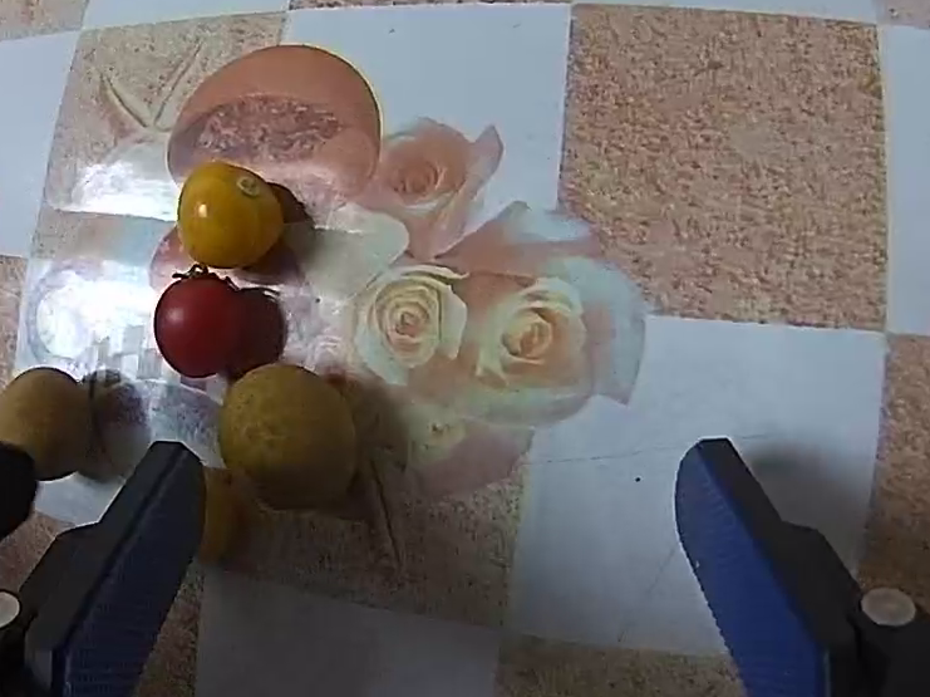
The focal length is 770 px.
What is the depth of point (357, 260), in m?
0.158
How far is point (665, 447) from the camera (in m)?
0.135
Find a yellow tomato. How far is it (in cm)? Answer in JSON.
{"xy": [230, 215], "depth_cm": 14.9}
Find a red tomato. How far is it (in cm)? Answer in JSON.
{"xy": [202, 317], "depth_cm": 14.8}
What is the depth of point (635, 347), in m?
0.140
